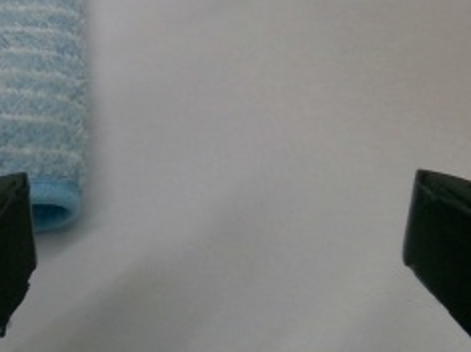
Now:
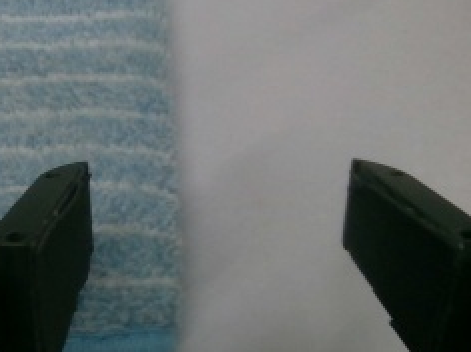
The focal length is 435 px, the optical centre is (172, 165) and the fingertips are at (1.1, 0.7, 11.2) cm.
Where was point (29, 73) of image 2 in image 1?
out of view
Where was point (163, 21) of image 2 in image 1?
out of view
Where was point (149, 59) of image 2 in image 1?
[66, 19]
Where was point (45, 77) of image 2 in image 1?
out of view
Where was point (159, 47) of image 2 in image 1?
[75, 13]
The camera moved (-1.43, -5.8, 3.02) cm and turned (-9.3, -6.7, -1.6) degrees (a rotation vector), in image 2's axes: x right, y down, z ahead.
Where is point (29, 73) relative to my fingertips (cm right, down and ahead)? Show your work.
Same point in image 1: out of view, so can't triangulate
Depth by eye ≈ 14.4 cm
Right of the camera = (x − centre x) × depth / focal length = (29 − 172) × 14.4 / 435 = -4.7 cm
Down from the camera = (y − centre y) × depth / focal length = (73 − 165) × 14.4 / 435 = -3.0 cm
Offset = (right, down, depth) − fingertips = (-4.7, -3.0, 14.4) − (1.1, 0.7, 11.2) = (-5.8, -3.7, 3.2) cm
Would closing now pinch that exact spot? no
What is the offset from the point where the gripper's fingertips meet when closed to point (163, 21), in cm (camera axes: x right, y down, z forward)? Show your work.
Same point in image 1: out of view, so can't triangulate
Depth by eye ≈ 16.0 cm
Right of the camera = (x − centre x) × depth / focal length = (163 − 172) × 16.0 / 435 = -0.3 cm
Down from the camera = (y − centre y) × depth / focal length = (21 − 165) × 16.0 / 435 = -5.3 cm
Offset = (right, down, depth) − fingertips = (-0.3, -5.3, 16.0) − (1.1, 0.7, 11.2) = (-1.4, -6.0, 4.8) cm
Would closing now pinch that exact spot? no
